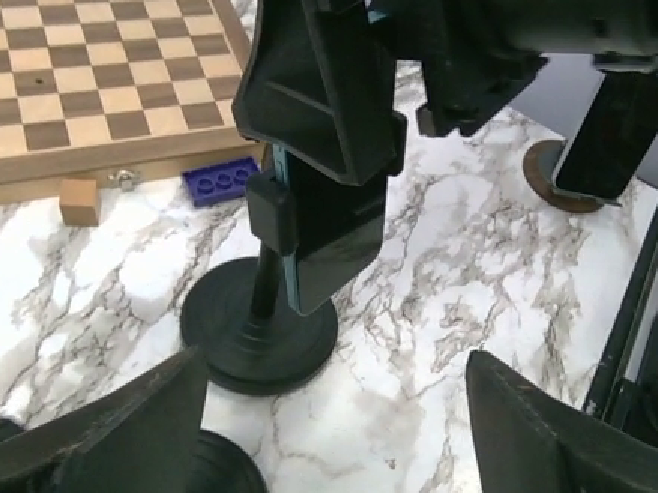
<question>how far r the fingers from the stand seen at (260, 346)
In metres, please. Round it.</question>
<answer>0.27</answer>
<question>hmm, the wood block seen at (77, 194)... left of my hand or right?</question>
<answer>left</answer>
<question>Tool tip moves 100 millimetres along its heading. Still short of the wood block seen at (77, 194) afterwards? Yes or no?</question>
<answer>yes</answer>
